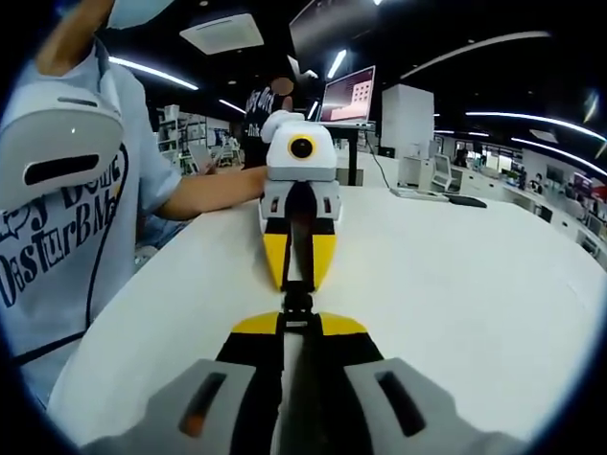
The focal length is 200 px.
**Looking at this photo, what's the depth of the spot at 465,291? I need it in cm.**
I'd say 13.6 centimetres.

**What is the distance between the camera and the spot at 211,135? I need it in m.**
It's roughly 4.750 metres from the lens.

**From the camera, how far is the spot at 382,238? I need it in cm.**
Depth: 24.3 centimetres.

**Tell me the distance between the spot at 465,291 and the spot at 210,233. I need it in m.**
About 0.310 metres apart.

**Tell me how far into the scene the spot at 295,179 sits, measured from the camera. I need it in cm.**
About 22.5 centimetres from the camera.

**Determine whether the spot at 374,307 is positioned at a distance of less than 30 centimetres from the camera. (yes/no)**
Yes

